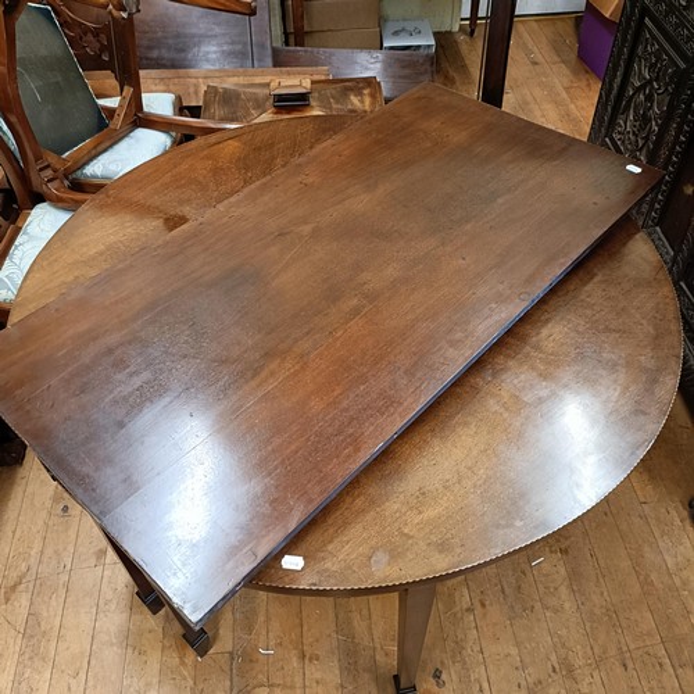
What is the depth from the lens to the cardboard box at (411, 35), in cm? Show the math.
Edges: (381, 35), (434, 35)
True span parallel to the image plane ~ 26.1 cm
Apparent span = 434 - 381 = 53 px
Focal length ~ 670 px
Depth = focal length * true span / apparent span = 670 * 26.1 / 53 = 329.9 cm
